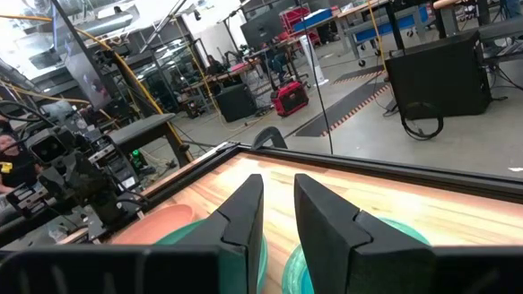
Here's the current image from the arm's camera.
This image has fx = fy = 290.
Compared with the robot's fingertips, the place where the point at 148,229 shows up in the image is lower.
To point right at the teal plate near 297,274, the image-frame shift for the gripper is down.
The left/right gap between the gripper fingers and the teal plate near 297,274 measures 3.7 centimetres to the right.
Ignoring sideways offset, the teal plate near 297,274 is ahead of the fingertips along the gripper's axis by 15.7 centimetres.
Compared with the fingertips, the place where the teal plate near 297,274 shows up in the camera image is lower.
